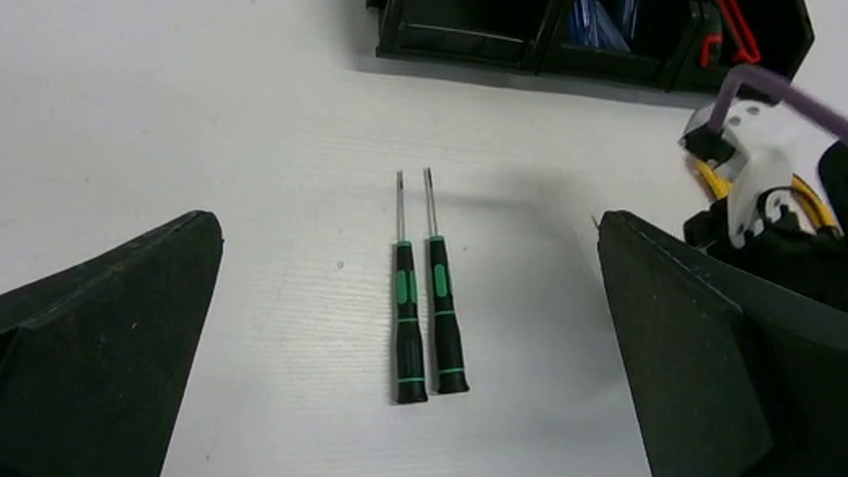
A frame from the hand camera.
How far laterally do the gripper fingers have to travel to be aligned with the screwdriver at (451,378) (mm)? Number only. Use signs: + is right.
+18
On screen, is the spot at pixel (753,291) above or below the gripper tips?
below
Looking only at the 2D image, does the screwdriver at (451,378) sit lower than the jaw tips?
yes
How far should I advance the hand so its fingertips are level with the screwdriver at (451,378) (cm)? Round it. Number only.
6
